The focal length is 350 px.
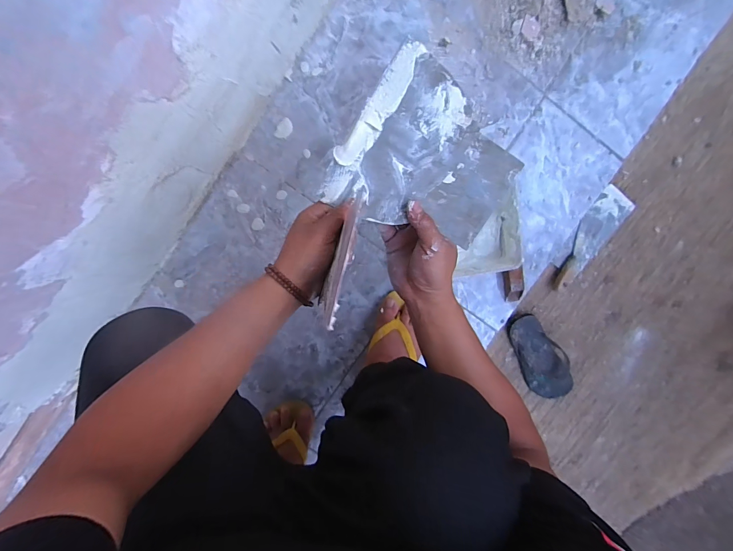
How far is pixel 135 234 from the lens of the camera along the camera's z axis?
0.50 m

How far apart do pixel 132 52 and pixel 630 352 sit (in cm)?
98.1

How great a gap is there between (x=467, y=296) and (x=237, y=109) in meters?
0.52

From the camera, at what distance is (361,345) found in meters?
0.68

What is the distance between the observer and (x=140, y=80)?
0.35 m

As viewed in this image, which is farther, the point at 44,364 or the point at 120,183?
the point at 44,364

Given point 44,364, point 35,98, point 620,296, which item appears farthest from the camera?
point 620,296

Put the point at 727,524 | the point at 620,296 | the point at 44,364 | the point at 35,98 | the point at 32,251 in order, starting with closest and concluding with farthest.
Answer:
the point at 35,98
the point at 32,251
the point at 44,364
the point at 620,296
the point at 727,524

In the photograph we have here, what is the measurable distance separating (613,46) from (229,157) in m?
0.72

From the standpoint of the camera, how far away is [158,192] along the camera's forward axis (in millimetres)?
491

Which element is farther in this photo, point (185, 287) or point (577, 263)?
point (577, 263)

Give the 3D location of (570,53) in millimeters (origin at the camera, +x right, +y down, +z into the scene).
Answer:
(369, -401, 637)

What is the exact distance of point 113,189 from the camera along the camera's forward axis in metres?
0.40

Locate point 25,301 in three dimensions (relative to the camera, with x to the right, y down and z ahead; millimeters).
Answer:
(-379, 29, 393)

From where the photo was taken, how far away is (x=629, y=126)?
659mm

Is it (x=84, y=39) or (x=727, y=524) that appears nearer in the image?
(x=84, y=39)

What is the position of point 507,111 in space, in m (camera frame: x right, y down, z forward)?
(0.260, -0.301, 0.648)

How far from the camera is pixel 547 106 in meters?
0.65

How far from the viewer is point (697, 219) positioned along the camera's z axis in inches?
28.58

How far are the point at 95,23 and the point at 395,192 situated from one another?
29.3cm

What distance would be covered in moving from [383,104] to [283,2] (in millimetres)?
250

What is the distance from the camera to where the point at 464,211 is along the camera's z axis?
409 mm

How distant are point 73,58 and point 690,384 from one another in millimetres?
1142
